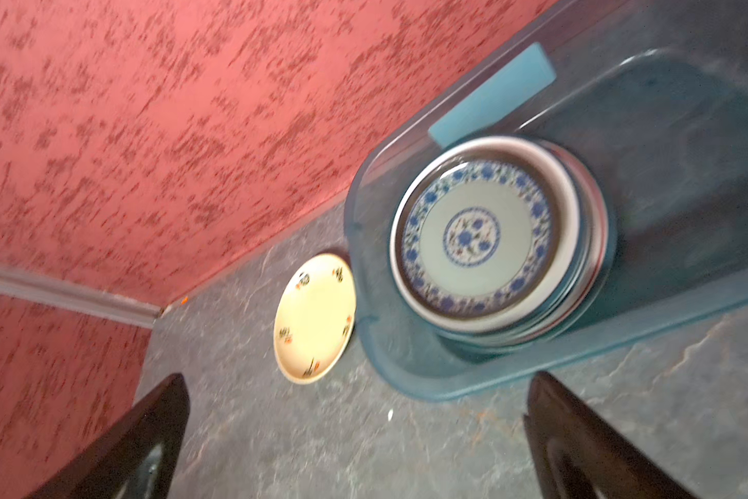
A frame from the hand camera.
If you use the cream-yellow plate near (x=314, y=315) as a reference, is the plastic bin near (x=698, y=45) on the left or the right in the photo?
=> right
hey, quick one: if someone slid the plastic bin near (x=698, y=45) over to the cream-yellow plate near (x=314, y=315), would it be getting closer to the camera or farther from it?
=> farther
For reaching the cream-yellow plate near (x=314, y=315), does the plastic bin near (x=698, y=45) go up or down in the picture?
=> down
